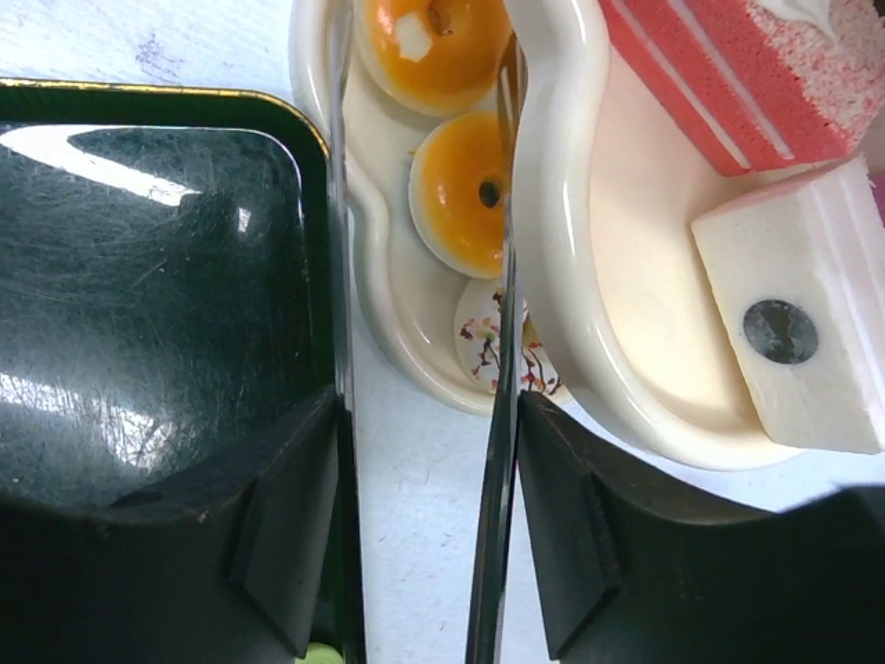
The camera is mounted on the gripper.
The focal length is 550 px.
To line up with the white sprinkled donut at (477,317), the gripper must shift right.
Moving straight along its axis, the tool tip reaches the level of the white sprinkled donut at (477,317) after 7.8cm.
